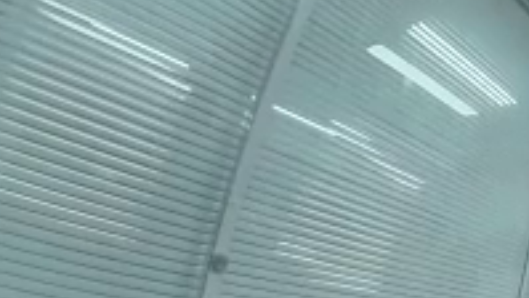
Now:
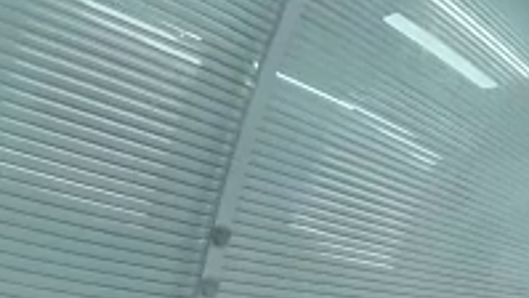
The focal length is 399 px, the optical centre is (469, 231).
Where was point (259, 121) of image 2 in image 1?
[252, 158]
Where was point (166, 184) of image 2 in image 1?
[167, 215]
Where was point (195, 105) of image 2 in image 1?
[198, 133]
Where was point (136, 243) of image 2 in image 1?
[141, 269]
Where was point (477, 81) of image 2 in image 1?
[457, 108]
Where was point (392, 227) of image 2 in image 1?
[374, 254]
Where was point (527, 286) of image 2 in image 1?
out of view
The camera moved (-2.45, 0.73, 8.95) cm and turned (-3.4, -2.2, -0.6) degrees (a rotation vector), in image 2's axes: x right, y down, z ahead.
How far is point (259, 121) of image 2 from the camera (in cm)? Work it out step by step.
Same point in image 1: (252, 158)
Lens distortion: too large to triangulate
Depth ~ 76.6 cm
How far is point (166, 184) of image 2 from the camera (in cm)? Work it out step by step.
Same point in image 1: (167, 215)
Lens distortion: too large to triangulate
Depth ~ 65.7 cm
